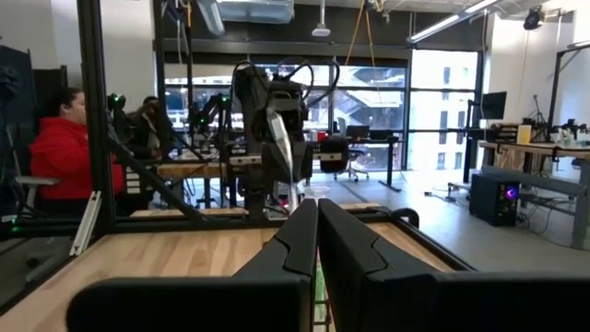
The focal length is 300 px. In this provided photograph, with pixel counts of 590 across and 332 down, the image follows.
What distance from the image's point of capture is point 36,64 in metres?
3.080

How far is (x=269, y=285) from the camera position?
3.5 cm

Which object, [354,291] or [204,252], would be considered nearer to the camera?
[354,291]

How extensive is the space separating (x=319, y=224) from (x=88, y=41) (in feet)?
2.560

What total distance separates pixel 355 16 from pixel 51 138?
4.119 metres

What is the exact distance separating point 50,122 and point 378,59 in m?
4.180

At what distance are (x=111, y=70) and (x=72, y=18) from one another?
2.036 ft

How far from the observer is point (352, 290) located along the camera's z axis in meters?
0.066

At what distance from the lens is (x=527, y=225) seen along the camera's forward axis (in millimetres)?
2906

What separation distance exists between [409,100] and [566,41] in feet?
8.124

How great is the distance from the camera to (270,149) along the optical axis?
433 millimetres

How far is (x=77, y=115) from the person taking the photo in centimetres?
194.0

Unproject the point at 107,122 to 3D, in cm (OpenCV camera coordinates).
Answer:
(-42.7, -9.4, 68.6)

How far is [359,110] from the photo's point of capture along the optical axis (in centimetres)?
474.3

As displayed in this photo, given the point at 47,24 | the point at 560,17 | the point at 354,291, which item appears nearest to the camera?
the point at 354,291

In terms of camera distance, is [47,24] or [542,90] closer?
[47,24]

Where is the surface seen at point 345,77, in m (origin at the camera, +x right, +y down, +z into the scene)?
(0.796, -1.309, 4.620)

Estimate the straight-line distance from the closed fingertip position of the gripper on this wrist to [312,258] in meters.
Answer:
0.045

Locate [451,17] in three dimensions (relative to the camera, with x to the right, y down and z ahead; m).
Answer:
(1.926, -1.780, 3.635)

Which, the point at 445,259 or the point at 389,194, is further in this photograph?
the point at 389,194

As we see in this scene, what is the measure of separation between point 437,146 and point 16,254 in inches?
208.58

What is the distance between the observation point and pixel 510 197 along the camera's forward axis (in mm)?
2914

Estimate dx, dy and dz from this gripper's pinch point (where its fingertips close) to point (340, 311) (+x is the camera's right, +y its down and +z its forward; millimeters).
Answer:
(2, 19, -33)

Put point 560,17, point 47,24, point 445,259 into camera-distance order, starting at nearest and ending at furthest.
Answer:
point 445,259 → point 47,24 → point 560,17

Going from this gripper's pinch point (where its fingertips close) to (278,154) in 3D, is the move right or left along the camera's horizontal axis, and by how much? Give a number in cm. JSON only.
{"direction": "left", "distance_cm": 3.1}

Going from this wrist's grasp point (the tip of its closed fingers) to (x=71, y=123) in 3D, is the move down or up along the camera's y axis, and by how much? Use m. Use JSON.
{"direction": "up", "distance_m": 0.273}

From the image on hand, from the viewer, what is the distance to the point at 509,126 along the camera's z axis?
3.350 m
